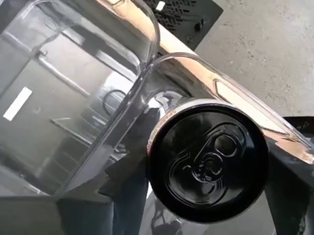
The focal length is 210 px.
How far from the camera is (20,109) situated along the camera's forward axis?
0.816ft

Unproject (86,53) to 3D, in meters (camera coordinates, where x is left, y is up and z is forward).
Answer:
(0.081, 0.073, 0.253)

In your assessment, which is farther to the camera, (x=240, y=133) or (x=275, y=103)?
(x=275, y=103)

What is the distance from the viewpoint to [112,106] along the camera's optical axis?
254mm

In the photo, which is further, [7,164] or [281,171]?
[7,164]

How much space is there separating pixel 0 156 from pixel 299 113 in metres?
1.321

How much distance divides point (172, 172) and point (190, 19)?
0.511 metres

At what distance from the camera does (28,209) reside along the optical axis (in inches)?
1.46

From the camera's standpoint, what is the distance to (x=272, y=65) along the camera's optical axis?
112.6 centimetres

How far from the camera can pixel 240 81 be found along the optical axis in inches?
44.06

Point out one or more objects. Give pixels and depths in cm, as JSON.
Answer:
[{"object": "silver can", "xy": [207, 160], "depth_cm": 9.1}]

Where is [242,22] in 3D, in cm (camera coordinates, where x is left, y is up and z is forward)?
(-46.8, 52.1, 112.3)

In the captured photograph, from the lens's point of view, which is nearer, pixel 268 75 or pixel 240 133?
pixel 240 133

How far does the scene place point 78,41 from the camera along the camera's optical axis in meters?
0.253

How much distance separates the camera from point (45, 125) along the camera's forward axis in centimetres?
25.0

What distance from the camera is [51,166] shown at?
9.85 inches

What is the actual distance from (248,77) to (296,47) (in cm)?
34.4

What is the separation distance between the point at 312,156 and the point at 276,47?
1.183 m
